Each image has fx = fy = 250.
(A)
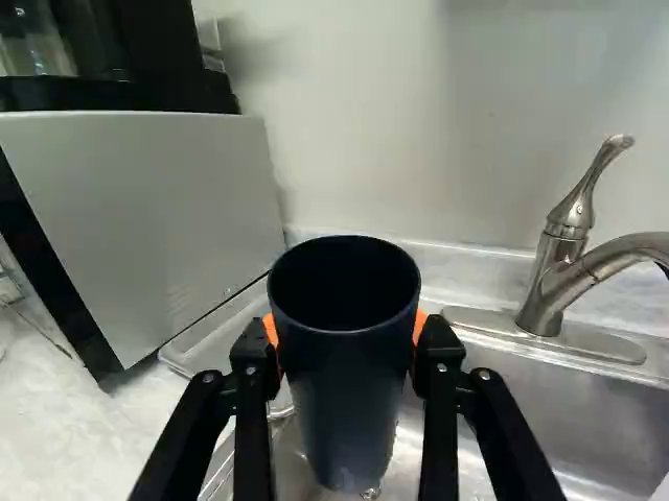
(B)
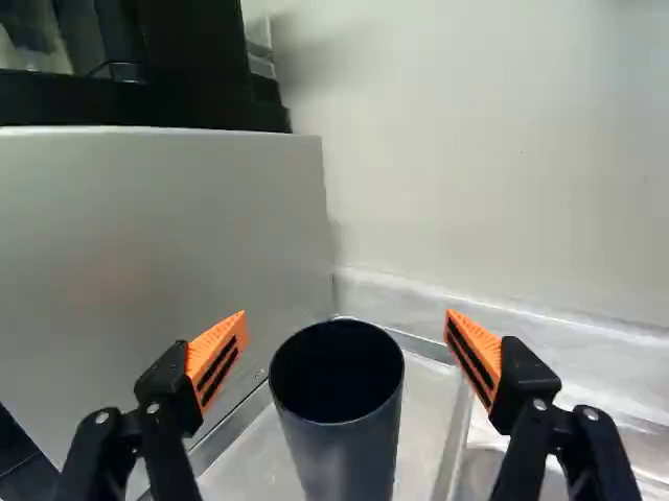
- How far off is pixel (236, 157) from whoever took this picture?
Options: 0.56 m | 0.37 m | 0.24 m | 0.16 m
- 0.24 m
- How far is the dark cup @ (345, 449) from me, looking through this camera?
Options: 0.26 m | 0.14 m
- 0.14 m
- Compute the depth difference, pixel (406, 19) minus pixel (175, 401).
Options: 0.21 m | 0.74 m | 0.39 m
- 0.21 m
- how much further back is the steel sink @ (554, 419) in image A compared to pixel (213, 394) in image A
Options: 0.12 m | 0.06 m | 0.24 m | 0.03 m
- 0.24 m
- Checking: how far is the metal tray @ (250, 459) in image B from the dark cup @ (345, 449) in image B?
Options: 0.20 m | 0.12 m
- 0.20 m
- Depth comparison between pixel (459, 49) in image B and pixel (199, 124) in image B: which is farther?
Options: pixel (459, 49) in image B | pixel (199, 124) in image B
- pixel (459, 49) in image B
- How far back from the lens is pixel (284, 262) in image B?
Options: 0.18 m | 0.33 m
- 0.33 m
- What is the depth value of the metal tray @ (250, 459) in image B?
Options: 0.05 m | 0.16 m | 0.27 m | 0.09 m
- 0.27 m
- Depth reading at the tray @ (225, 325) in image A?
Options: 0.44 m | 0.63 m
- 0.44 m
